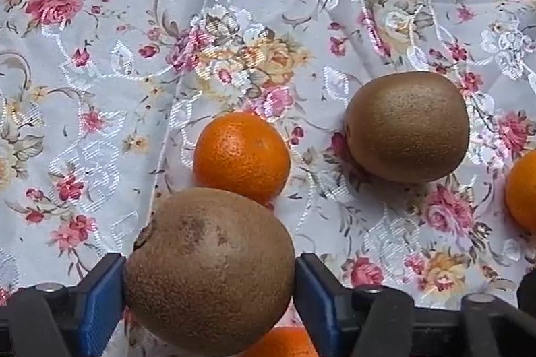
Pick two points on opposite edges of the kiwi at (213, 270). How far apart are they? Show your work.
Real size ≈ 4.4 cm
Edge pixels: (177, 345), (248, 198)
Apparent size = √((248 − 177)² + (345 − 198)²) = 163 px
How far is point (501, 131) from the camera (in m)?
0.25
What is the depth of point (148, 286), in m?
0.12
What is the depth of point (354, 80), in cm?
24.3
